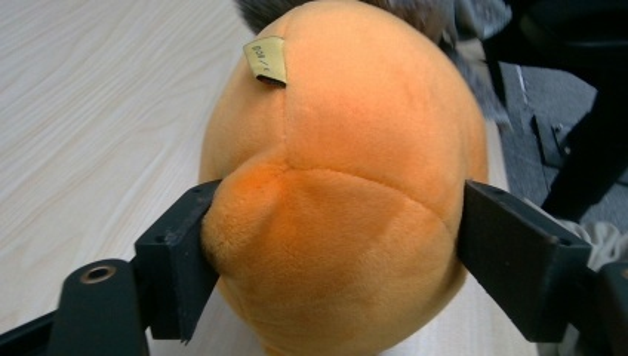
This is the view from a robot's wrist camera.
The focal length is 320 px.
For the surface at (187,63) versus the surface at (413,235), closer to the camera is the surface at (413,235).
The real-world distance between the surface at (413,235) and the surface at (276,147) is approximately 3.7 cm.
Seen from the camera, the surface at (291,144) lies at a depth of 7.1 cm.
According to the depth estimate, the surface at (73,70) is 25.9 cm from the camera.
